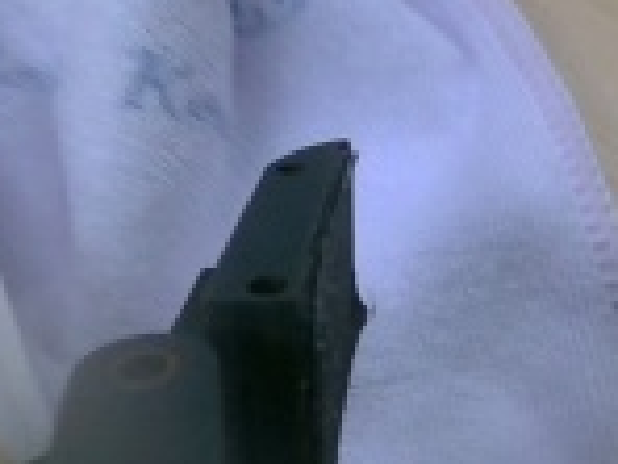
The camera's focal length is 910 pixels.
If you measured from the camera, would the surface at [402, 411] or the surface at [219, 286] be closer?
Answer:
The surface at [219, 286] is nearer the lens.
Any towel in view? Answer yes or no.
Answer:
Yes.
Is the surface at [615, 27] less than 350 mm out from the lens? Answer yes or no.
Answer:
Yes.
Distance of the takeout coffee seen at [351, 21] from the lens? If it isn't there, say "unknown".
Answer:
unknown
